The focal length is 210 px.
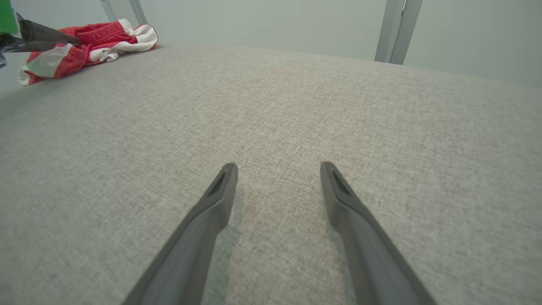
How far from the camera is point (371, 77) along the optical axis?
21.2cm

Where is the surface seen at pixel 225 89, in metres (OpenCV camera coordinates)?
(-0.045, -0.062, 0.209)

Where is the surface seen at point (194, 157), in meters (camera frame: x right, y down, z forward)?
(-0.051, 0.004, 0.139)

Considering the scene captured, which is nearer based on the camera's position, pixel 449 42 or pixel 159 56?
pixel 159 56

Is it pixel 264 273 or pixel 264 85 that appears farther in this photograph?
pixel 264 85

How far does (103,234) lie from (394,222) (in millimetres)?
145

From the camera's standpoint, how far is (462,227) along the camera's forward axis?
9.0 cm

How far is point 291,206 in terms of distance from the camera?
0.106 m

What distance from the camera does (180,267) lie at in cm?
5.7

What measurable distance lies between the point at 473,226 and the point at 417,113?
9.2 centimetres

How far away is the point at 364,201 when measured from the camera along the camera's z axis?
104mm

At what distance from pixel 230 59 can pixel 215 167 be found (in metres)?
0.208

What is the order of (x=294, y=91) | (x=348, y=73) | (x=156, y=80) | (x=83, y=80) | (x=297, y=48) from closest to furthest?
(x=294, y=91) → (x=348, y=73) → (x=156, y=80) → (x=83, y=80) → (x=297, y=48)

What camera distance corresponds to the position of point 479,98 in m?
0.170

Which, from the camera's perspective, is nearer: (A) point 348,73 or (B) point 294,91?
(B) point 294,91

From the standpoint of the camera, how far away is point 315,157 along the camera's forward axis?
0.421 feet

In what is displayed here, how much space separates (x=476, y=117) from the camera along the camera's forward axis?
0.148 metres

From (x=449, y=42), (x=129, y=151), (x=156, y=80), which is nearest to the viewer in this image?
(x=129, y=151)

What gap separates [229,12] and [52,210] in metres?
0.742

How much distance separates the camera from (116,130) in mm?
175

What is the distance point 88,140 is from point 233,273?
0.171m

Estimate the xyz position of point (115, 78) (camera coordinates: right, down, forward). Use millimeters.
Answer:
(-205, -97, 271)

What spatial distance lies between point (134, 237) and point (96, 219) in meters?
0.030
